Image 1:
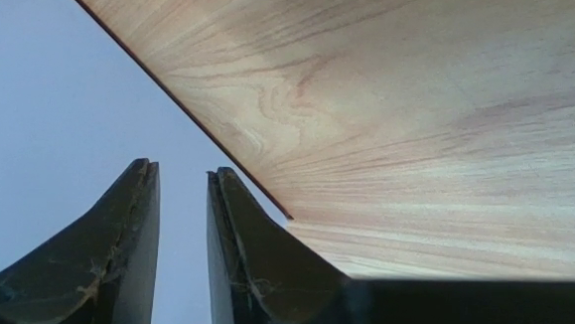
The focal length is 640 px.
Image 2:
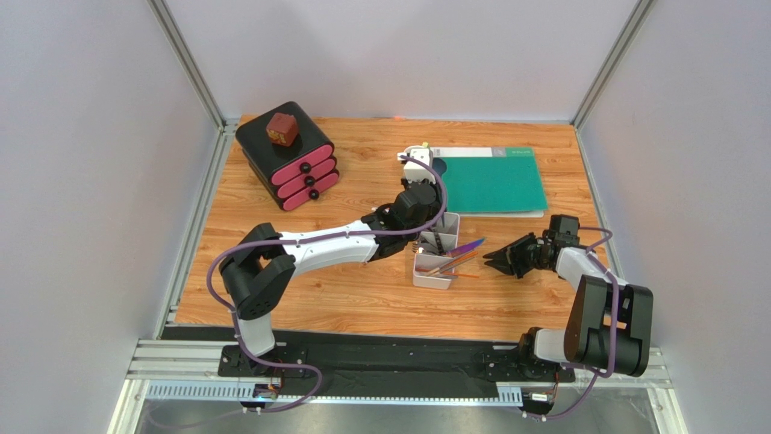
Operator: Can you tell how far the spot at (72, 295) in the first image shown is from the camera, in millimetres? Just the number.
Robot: 70
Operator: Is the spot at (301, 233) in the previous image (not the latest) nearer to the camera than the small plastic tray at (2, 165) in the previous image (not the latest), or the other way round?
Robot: small plastic tray at (2, 165) in the previous image (not the latest)
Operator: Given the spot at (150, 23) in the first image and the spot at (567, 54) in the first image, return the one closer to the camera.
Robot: spot at (567, 54) in the first image
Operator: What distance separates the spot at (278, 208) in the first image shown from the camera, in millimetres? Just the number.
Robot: 262
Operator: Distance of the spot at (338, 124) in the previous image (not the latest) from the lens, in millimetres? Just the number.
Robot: 173
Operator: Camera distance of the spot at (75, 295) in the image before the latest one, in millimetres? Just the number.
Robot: 70
